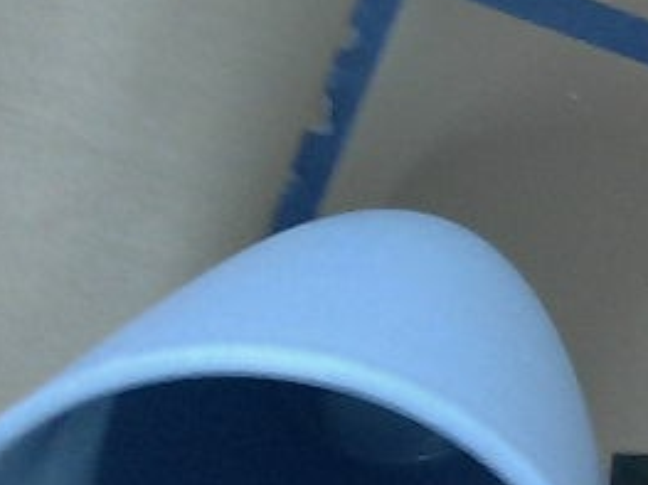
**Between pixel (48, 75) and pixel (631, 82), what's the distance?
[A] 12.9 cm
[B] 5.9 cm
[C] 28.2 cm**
A

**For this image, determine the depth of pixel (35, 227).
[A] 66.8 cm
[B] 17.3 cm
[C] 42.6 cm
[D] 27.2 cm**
D

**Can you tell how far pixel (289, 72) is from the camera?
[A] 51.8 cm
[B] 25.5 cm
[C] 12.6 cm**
B

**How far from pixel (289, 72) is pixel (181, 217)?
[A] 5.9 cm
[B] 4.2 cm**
B

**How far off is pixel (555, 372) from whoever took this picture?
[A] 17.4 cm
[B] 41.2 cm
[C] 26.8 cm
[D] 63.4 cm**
A

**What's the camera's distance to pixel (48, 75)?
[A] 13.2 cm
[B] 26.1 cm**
B

